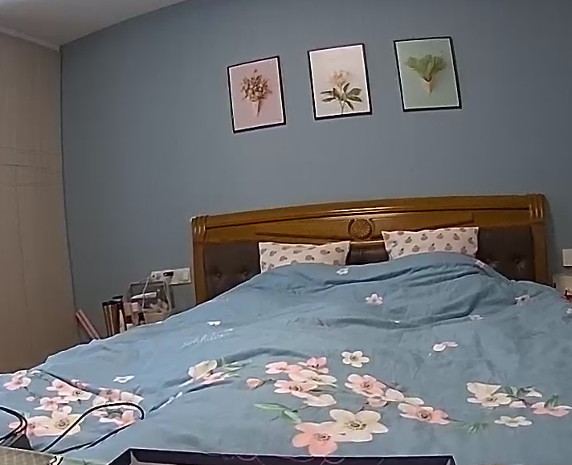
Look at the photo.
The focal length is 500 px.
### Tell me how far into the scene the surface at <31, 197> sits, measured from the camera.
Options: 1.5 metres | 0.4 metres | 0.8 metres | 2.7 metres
2.7 metres

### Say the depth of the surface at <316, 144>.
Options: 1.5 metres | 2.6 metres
2.6 metres

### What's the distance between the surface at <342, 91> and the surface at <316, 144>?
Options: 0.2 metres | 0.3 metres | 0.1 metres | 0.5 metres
0.3 metres

